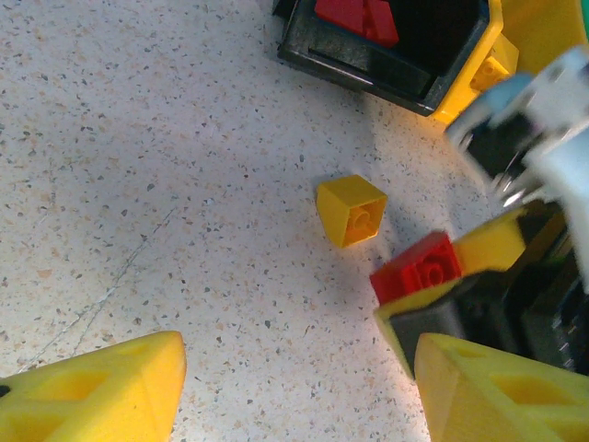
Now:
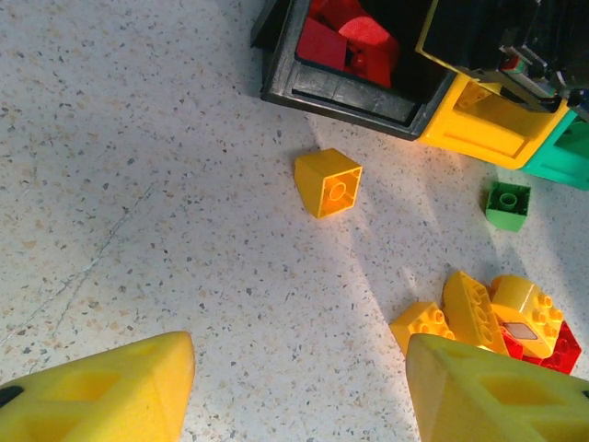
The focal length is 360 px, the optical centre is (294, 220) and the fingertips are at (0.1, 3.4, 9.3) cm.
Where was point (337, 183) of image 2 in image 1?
[361, 213]
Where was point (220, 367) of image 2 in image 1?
[236, 406]
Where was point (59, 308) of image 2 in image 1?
[72, 341]
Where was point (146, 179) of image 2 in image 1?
[166, 205]
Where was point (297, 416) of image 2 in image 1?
out of view
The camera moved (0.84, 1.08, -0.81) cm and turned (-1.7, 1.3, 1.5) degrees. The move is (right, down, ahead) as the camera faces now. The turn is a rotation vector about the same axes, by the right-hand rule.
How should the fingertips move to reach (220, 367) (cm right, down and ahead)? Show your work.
Match in image 1: (236, 406)
Lens distortion: small
Without the rotation = (236, 406) rotated by (1.7, -1.3, -1.5) degrees = (233, 395)
Shift in y = 395 − 367 = 28 px
Pixels from centre = 395 − 220 = 175 px
Depth = (focal length × move down − pixels from centre × move ahead) / shift = (360 × 1.08 − 175 × (-0.81)) / 28 = (388.8 − (-141.75)) / 28 = 530.55 / 28 = 18.9 cm
Right of the camera = (x − centre x) × depth / focal length = (220 − 294) × 18.9 / 360 = -3.9 cm
Down from the camera = (y − centre y) × depth / focal length = (367 − 220) × 18.9 / 360 = 7.7 cm
From the fingertips = (right, down, depth) − fingertips = (-3.9, 7.7, 18.9) − (0.1, 3.4, 9.3) = (-4.0, 4.3, 9.6) cm
Would closing now pinch that exact spot? no
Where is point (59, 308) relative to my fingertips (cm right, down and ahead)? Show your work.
Match in image 1: (72, 341)
Lens distortion: small
Without the rotation = (72, 341) rotated by (1.7, -1.3, -1.5) degrees = (66, 337)
Shift in y = 337 − 308 = 29 px
Pixels from centre = 337 − 220 = 117 px
Depth = (focal length × move down − pixels from centre × move ahead) / shift = (360 × 1.08 − 117 × (-0.81)) / 29 = (388.8 − (-94.77)) / 29 = 483.57 / 29 = 16.7 cm
Right of the camera ≈ -11.1 cm
Down from the camera ≈ 4.1 cm
From the fingertips = (right, down, depth) − fingertips = (-11.1, 4.1, 16.7) − (0.1, 3.4, 9.3) = (-11.2, 0.7, 7.4) cm
Would closing now pinch that exact spot? no
